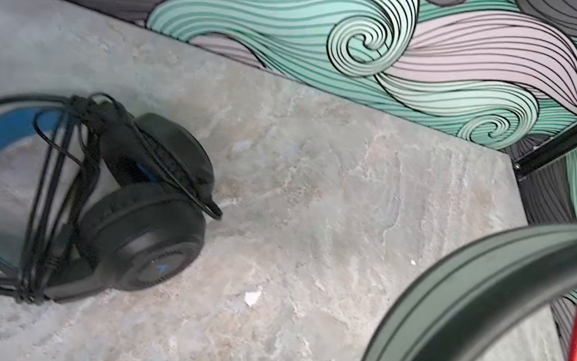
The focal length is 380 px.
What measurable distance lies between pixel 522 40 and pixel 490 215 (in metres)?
0.278

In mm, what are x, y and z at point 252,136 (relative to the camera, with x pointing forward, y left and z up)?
(520, 43, 51)

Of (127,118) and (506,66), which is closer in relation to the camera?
(127,118)

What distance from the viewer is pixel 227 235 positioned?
0.448 meters

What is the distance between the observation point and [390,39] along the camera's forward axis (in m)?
0.560

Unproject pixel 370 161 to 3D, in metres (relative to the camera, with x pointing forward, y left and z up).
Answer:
(0.585, -0.130, 0.026)

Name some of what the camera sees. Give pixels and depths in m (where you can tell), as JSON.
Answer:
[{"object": "black headphones", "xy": [52, 202]}, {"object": "grey headband", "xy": [492, 283], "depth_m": 0.060}]

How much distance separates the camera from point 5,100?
0.407m

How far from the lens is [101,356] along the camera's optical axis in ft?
1.164

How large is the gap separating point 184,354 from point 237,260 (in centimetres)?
10.5

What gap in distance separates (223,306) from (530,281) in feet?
1.260

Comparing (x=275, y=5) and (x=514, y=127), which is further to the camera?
(x=514, y=127)

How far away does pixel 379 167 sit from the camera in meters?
0.587

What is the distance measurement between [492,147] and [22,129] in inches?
30.10

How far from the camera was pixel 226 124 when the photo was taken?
51.3 centimetres

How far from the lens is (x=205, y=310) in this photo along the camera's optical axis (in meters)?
0.403

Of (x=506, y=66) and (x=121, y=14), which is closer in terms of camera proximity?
(x=121, y=14)

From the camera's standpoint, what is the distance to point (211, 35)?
56.3cm
